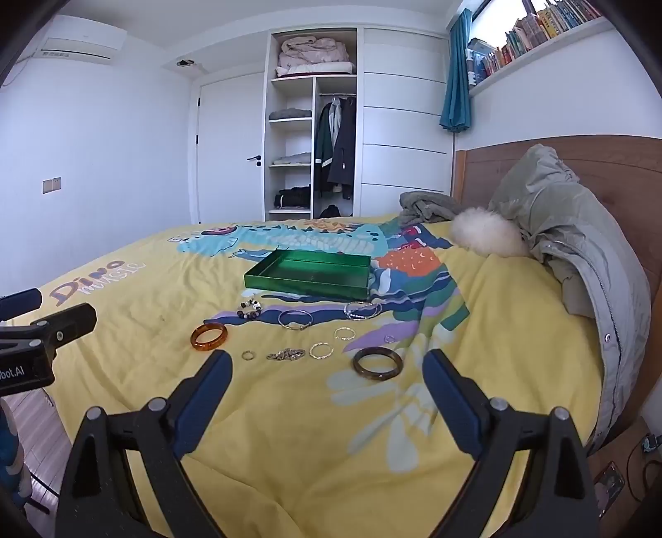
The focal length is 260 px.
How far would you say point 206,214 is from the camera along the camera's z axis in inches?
102.98

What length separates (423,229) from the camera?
94.2 centimetres

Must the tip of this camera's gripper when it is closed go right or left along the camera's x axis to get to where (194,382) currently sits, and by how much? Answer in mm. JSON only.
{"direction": "left", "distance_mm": 51}

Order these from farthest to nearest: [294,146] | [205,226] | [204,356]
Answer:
[294,146]
[205,226]
[204,356]

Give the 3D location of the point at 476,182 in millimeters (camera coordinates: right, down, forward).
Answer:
(833, -541, 1177)

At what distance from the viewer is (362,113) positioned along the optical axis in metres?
1.555

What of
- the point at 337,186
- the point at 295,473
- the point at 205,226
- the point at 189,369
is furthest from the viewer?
the point at 337,186

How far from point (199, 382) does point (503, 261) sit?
0.594 metres

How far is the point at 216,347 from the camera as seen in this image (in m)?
0.411

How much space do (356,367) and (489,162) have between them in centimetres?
122.8

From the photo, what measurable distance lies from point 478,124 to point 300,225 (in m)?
1.268

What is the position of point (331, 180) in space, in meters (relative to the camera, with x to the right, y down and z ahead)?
(0.026, -0.733, 1.805)

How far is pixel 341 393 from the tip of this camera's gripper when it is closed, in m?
0.226

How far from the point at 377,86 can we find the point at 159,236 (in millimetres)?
1799

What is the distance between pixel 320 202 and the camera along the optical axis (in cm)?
208.0

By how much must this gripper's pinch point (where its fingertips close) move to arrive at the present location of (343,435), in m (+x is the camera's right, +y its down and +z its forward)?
(0.017, 0.151, 0.133)

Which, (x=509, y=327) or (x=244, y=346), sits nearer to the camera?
(x=509, y=327)

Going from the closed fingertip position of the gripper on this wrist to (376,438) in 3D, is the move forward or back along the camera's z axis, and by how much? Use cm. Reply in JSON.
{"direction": "forward", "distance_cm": 12.3}

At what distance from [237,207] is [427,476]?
2.751m

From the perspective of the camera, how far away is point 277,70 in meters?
1.566

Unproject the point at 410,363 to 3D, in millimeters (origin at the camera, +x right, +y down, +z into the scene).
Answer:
(129, 131, 364)

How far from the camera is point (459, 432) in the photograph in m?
0.067

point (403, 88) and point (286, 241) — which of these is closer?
point (286, 241)

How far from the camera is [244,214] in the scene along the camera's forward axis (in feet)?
8.381

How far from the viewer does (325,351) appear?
40.8 cm

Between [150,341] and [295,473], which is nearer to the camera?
[295,473]

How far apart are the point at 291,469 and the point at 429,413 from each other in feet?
0.596
